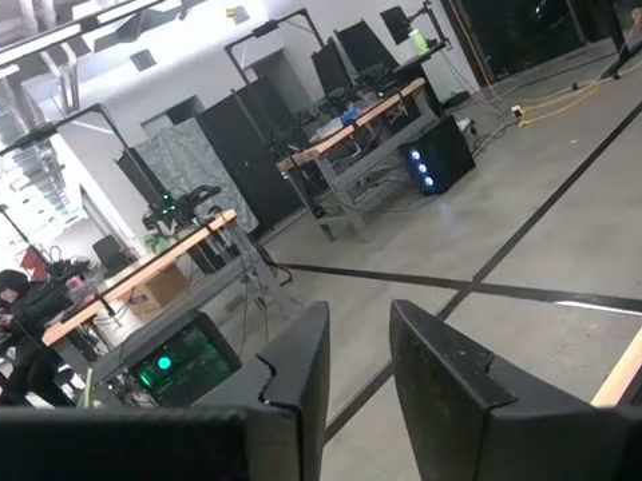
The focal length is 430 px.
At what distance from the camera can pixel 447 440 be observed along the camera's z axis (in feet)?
0.23

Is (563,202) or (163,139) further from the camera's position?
(163,139)

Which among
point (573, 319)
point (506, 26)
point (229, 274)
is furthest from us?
point (506, 26)

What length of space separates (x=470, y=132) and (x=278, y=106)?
1879 millimetres

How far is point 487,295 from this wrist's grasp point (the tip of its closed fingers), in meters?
2.02

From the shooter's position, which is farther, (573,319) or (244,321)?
(244,321)

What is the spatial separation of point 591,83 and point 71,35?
4134 millimetres

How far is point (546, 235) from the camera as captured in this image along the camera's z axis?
6.980ft

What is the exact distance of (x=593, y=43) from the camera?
4.41 meters

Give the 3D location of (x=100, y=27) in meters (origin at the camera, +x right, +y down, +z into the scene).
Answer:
(-1.649, -1.599, 3.248)

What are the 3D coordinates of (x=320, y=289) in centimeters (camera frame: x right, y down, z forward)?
(-0.5, 35.5, 314.8)

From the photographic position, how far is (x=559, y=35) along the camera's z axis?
4544 mm

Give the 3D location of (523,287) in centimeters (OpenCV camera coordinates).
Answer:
(88.7, 20.8, 188.0)

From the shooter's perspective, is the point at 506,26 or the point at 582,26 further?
the point at 506,26

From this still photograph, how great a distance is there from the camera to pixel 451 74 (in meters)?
4.83

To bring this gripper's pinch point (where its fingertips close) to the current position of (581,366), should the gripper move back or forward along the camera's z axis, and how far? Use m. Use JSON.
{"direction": "forward", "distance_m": 1.253}

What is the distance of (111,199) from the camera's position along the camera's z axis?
3762mm

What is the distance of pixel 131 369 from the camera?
234.1 centimetres

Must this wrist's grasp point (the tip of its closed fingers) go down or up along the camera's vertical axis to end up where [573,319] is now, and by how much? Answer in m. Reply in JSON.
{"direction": "down", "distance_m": 0.270}

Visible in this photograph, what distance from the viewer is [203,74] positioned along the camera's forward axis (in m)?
4.64

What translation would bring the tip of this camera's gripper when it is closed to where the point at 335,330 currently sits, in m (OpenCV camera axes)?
(0.069, 0.499, 2.376)

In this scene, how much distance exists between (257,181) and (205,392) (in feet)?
8.76

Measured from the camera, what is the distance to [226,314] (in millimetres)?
3583

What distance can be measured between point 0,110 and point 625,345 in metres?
4.56

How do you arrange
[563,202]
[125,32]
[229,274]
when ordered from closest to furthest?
1. [563,202]
2. [229,274]
3. [125,32]

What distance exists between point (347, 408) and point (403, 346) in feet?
6.13

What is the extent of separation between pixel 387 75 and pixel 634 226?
2315 millimetres
